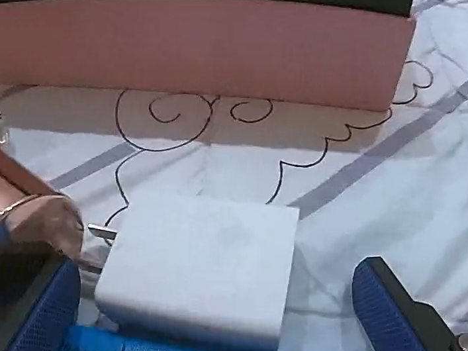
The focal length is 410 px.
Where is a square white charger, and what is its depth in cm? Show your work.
Location: (201, 270)
Opposite edges: (109, 252), (288, 282)
Apparent size = √((288 - 109)² + (282 - 252)²) = 181 px
Real size ≈ 4.6 cm
Distance from the camera = focal length · real size / apparent size = 410 · 4.6 / 181 = 10.4 cm
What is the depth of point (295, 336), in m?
0.104
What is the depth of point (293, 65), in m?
0.149
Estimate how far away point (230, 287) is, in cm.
9.5
